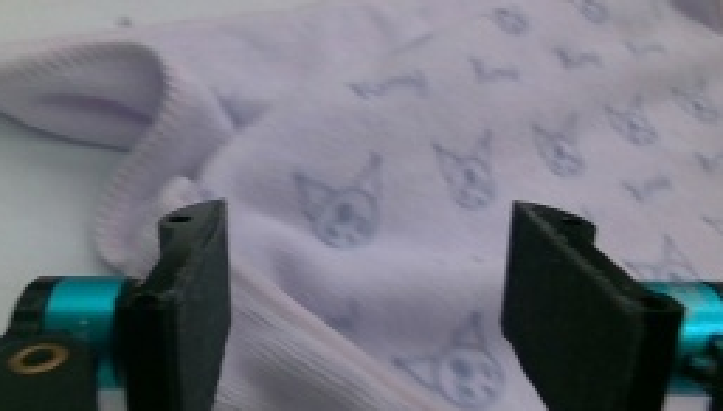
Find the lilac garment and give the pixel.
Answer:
[502, 206]

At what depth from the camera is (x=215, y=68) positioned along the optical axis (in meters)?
0.198

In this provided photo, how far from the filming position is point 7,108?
0.161 metres

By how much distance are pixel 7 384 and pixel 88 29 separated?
0.169 metres

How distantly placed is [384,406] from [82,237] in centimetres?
9.1

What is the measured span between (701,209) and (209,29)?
0.655 feet

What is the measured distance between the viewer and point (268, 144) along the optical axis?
0.166 metres

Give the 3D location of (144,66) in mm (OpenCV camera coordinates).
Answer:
(-56, -36, 155)

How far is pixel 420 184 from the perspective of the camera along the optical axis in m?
0.188

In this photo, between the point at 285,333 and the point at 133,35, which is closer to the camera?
the point at 285,333

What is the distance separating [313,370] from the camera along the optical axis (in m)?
0.108

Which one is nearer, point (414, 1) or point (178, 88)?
point (178, 88)

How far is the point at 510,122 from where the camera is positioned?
0.222 m

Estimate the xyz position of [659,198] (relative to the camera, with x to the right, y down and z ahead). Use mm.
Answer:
(113, -3, 243)

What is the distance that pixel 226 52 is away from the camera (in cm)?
21.1

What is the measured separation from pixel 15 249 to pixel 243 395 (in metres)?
0.074

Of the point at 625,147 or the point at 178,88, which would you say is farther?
the point at 625,147

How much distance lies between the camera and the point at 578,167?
9.45 inches
